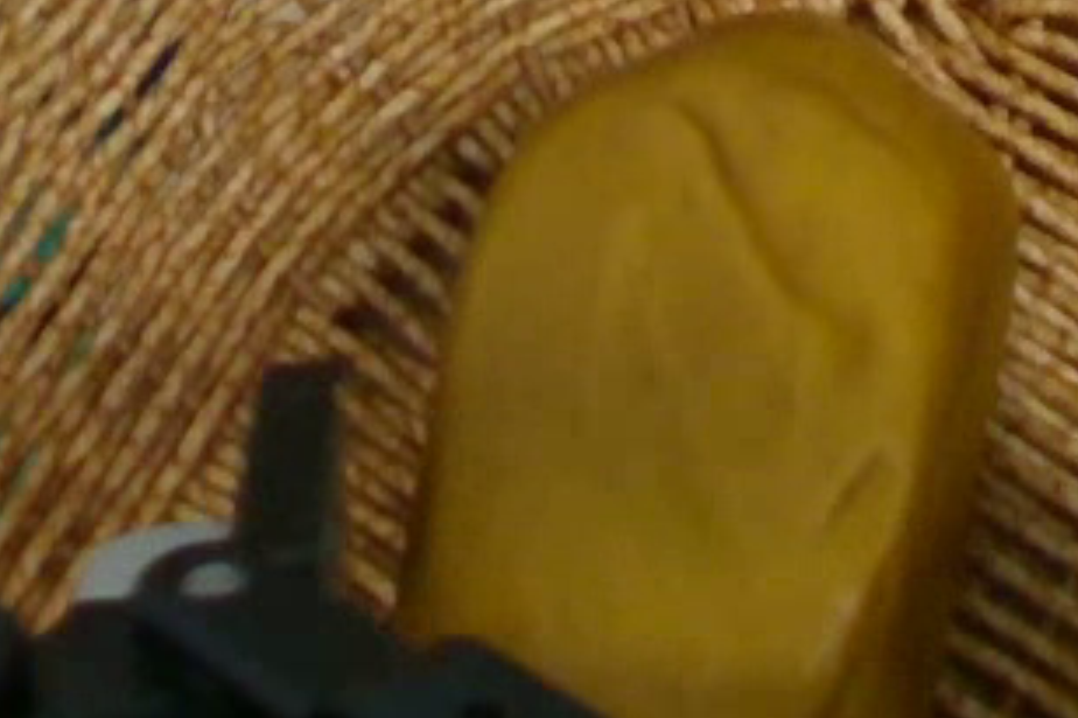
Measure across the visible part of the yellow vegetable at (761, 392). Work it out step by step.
Actual span ≈ 5.1 cm
Edge pixels: (449, 320), (984, 444)
Span in pixels = sqrt((984 - 449)^2 + (444 - 320)^2) = 549 px
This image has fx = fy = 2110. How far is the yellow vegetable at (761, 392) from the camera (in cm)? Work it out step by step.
Distance = focal length * actual span / span in pixels = 2110 * 5.1 / 549 = 19.6 cm
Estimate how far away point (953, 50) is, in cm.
25.0
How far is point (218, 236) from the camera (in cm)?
24.4
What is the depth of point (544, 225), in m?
0.195
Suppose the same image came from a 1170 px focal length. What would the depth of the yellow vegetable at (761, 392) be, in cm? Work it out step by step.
Distance = focal length * actual span / span in pixels = 1170 * 5.1 / 549 = 10.9 cm
